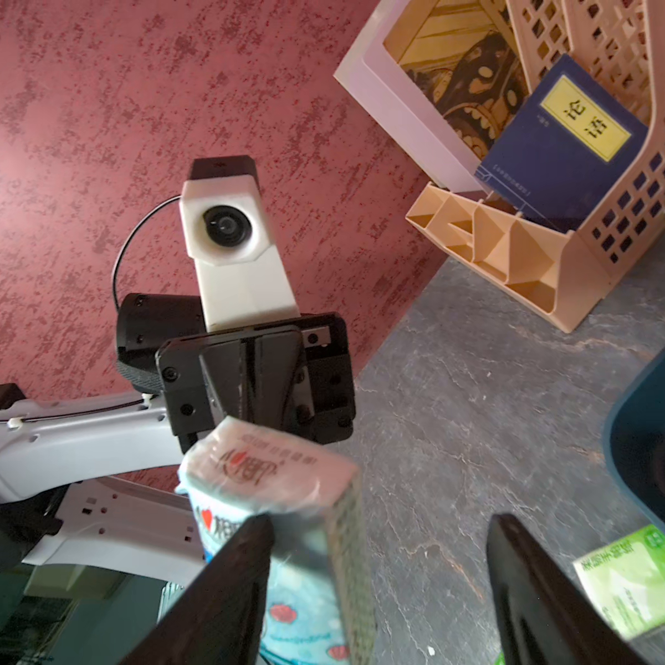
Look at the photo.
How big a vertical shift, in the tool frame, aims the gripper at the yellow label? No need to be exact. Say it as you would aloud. up: four inches
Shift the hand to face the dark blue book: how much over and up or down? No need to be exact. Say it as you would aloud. right: eight inches and up: three inches
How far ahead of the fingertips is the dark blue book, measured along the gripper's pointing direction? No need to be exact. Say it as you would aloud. fifteen inches
